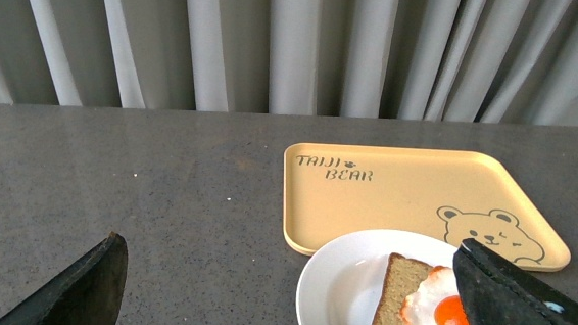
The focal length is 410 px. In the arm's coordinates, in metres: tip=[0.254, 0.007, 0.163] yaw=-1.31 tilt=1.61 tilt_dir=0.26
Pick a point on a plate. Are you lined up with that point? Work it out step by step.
Plate: pixel (333, 307)
Spot straight below the gripper: below the picture
Error right in the picture ≈ 0.071 m
Error up in the picture ≈ 0.181 m
Picture right, in the arm's axes = (cos(yaw), sin(yaw)) = (cos(-1.31), sin(-1.31)) = (0.258, -0.966)
Picture up, in the arm's axes = (-sin(yaw), cos(yaw)) = (0.966, 0.258)
Move = error right · picture right + error up · picture up = 0.071 · (0.258, -0.966) + 0.181 · (0.966, 0.258) = (0.193, -0.022) m
New position = tip + move = (0.254, 0.007) + (0.193, -0.022) = (0.447, -0.015) m
Length of the move = √(0.193² + (-0.022)²) = 0.194 m
Lined up (within 0.02 m)? 0.194 ≥ 0.02, so no
